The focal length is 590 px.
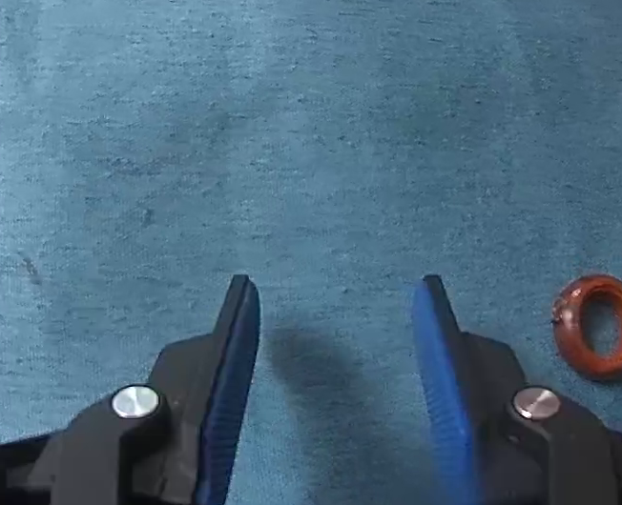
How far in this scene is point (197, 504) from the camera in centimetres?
7.2

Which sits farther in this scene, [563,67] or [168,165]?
[563,67]

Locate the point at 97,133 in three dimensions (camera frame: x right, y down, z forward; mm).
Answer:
(-55, -29, 141)

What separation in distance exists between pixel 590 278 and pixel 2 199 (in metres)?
0.156

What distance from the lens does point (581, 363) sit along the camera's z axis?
0.142 metres

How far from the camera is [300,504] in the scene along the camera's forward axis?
0.411ft

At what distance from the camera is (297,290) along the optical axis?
0.459 feet

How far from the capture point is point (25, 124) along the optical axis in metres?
0.137

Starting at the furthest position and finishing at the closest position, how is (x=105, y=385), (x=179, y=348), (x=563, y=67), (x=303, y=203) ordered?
1. (x=563, y=67)
2. (x=303, y=203)
3. (x=105, y=385)
4. (x=179, y=348)

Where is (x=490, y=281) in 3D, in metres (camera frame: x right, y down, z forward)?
(0.047, 0.008, 0.149)

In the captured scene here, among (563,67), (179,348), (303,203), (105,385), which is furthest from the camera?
(563,67)

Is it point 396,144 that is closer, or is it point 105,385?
point 105,385

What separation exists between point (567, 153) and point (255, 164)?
9.4 cm

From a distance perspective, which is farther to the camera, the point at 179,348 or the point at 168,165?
the point at 168,165

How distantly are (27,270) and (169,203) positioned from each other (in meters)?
0.039

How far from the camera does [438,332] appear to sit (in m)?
0.103

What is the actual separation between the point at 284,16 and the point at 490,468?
0.134 m

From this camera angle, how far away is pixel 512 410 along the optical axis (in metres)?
0.079

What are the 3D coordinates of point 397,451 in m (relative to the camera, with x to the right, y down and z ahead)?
(0.020, 0.047, 0.132)

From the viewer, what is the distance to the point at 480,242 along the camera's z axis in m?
0.152

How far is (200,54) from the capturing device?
0.498ft

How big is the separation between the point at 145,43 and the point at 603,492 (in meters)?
0.149

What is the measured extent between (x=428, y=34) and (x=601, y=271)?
8.9cm
